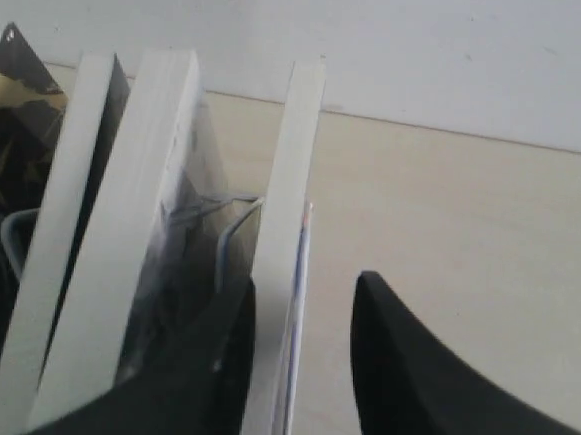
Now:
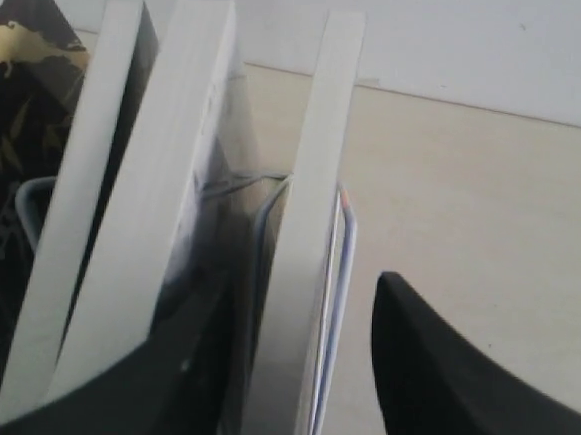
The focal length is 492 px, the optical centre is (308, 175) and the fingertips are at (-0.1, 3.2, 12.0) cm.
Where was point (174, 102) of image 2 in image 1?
[142, 142]
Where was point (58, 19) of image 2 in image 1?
[37, 67]
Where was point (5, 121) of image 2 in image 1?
out of view
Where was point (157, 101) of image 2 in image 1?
[127, 142]
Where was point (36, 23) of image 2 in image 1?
[17, 72]
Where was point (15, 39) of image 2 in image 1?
out of view
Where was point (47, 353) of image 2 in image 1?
[32, 367]
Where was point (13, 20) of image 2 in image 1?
out of view
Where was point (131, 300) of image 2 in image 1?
[106, 318]
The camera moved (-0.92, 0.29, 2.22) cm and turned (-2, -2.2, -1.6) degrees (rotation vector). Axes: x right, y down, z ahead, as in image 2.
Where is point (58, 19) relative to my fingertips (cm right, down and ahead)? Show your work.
Same point in image 1: (37, 67)
Lens distortion: small
Without the rotation = (37, 67) rotated by (2, 2.2, 1.6) degrees = (62, 44)
Disparity in y = 44 - 19 = 25 px
Pixels from centre = 44 - 175 = -131 px
Depth = (focal length · move down - pixels from centre · move ahead) / disparity = (492 · 0.29 - (-131) · 2.22) / 25 = (142.68 - (-290.82)) / 25 = 433.5 / 25 = 17.3 cm
Right of the camera = (x - centre x) · depth / focal length = (58 - 308) · 17.3 / 492 = -8.8 cm
Down from the camera = (y - centre y) · depth / focal length = (19 - 175) · 17.3 / 492 = -5.5 cm
Offset = (right, down, depth) - fingertips = (-8.8, -5.5, 17.3) - (-0.1, 3.2, 12.0) = (-8.7, -8.7, 5.3) cm
Is that point where the fingertips would close? no
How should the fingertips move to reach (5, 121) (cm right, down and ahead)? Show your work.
Same point in image 1: out of view, so can't triangulate
Depth by eye ≈ 15.7 cm
Right of the camera = (x - centre x) · depth / focal length = (5 - 308) · 15.7 / 492 = -9.7 cm
Down from the camera = (y - centre y) · depth / focal length = (121 - 175) · 15.7 / 492 = -1.7 cm
Offset = (right, down, depth) - fingertips = (-9.7, -1.7, 15.7) - (-0.1, 3.2, 12.0) = (-9.6, -4.9, 3.7) cm
Is that point where the fingertips would close? no
